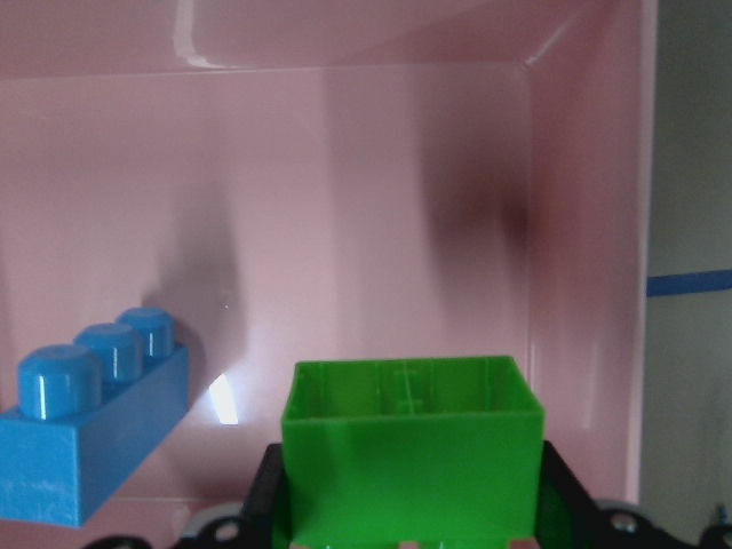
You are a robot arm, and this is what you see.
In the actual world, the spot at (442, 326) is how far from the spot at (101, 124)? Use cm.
19.7
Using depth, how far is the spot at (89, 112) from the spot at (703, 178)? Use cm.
30.2
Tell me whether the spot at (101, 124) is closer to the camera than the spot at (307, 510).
No.
